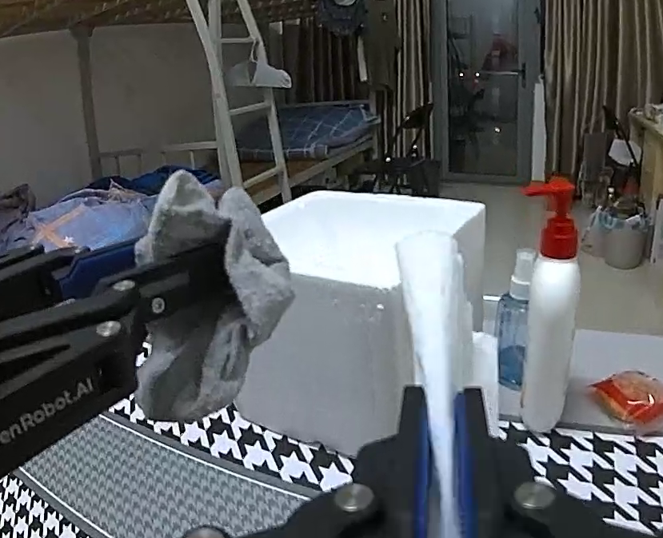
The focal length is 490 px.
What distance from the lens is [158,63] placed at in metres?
2.785

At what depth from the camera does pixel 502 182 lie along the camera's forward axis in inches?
148.69

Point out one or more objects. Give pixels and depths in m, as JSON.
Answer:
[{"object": "foam box", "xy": [361, 290], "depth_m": 0.284}, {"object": "white tissue sheet", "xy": [441, 370], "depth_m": 0.114}]

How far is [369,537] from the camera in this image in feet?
0.233

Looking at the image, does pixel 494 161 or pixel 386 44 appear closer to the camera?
pixel 386 44

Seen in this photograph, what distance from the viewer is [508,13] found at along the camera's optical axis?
3250mm

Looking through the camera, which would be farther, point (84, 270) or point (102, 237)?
point (102, 237)

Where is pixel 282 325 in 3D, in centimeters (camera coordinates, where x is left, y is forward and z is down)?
(3.4, 33.5, 3.8)

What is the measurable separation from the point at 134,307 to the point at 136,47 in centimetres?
302.2

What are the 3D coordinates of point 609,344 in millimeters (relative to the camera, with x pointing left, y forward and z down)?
(-287, 450, 81)

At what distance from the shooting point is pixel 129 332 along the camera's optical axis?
0.126 metres

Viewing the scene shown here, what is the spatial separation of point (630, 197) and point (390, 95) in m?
2.051

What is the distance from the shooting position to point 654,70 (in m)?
2.766

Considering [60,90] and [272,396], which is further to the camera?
[60,90]

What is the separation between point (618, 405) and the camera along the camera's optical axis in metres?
0.346

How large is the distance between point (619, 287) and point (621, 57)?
76.58 inches

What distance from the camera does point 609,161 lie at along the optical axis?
2664 millimetres

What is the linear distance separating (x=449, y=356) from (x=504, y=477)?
4.1 centimetres
